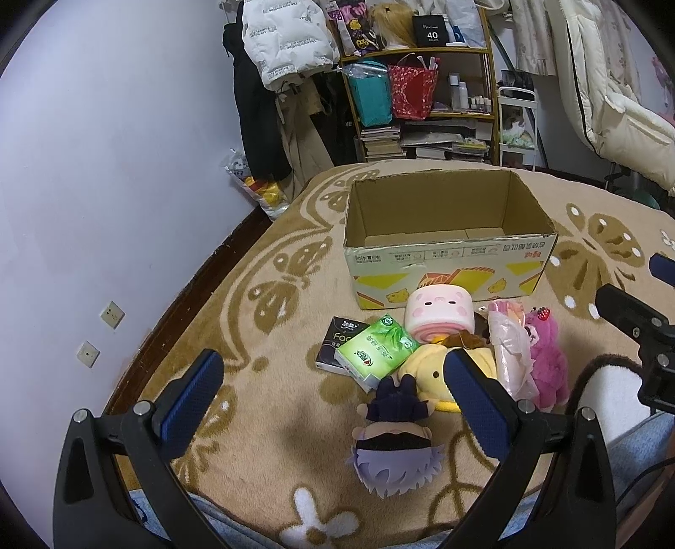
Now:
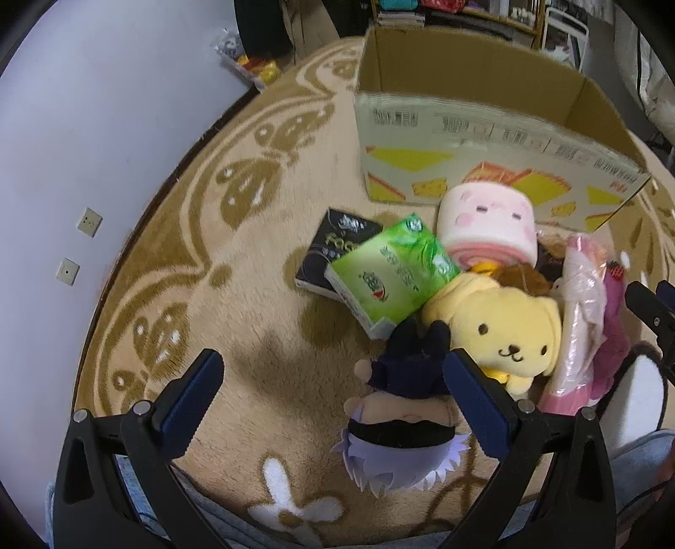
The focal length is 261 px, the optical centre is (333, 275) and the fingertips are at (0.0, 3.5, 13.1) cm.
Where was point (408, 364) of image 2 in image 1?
[391, 399]
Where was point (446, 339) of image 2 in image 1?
[413, 384]
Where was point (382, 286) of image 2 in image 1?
[369, 357]
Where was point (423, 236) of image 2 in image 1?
[393, 326]
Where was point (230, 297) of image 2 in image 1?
[269, 378]
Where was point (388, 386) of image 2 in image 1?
[379, 417]
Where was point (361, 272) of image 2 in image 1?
[355, 351]
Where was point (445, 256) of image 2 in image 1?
[408, 337]
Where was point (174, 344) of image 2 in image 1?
[224, 410]
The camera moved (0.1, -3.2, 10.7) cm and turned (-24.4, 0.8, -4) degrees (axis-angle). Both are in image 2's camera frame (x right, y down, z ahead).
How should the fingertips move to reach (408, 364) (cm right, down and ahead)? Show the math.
Match in image 1: (391, 399)
Lens distortion: too large to triangulate
Depth ≈ 13.7 cm
Right of the camera ≈ 4.2 cm
Down from the camera ≈ 5.0 cm
Offset = (right, down, depth) − fingertips = (4.2, 5.0, 13.7) − (0.0, 3.5, 13.1) = (4.2, 1.5, 0.6) cm
Between the fingers? maybe
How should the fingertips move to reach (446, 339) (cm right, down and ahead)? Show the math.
Match in image 1: (413, 384)
Lens distortion: too large to triangulate
Depth ≈ 14.1 cm
Right of the camera ≈ 6.7 cm
Down from the camera ≈ 3.8 cm
Offset = (right, down, depth) − fingertips = (6.7, 3.8, 14.1) − (0.0, 3.5, 13.1) = (6.7, 0.3, 1.0) cm
Between the fingers? no
